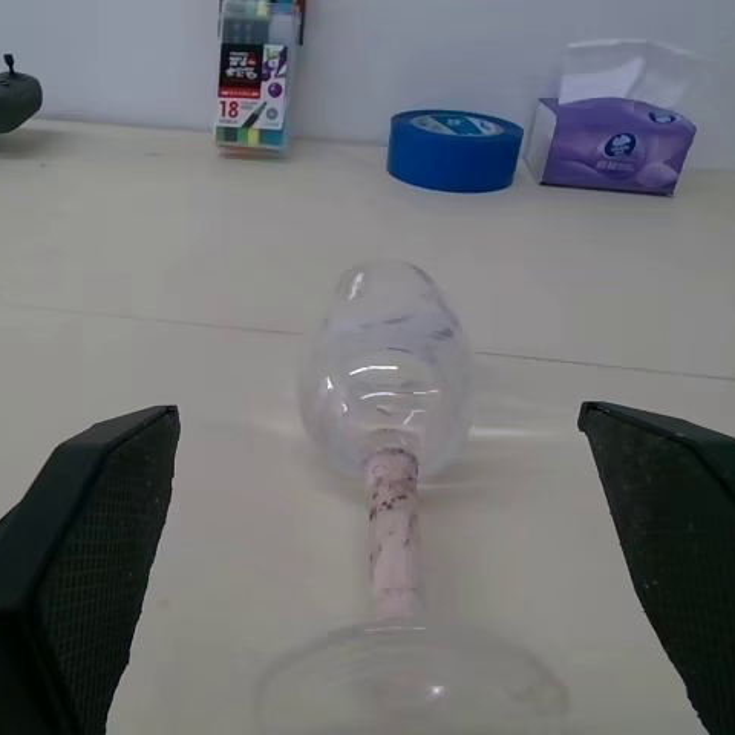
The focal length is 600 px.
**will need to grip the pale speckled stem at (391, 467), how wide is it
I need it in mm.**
about 12 millimeters

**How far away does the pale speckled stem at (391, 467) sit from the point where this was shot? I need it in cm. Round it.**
about 17 centimeters

